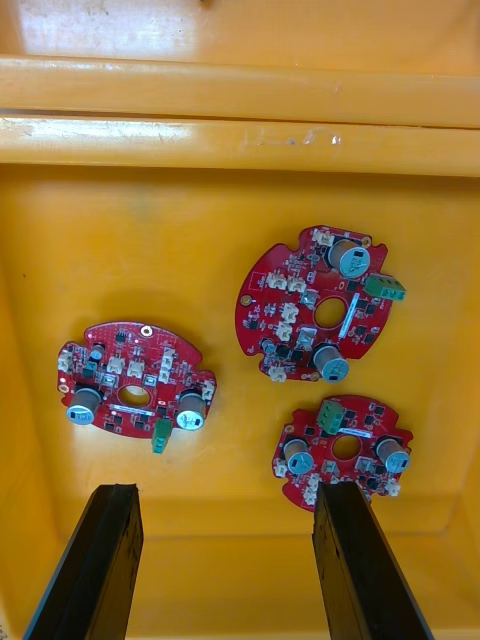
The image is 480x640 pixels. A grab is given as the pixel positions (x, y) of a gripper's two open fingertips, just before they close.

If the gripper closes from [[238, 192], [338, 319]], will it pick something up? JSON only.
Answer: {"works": false, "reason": "slips"}

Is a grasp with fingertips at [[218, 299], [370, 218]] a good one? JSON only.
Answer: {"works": true}

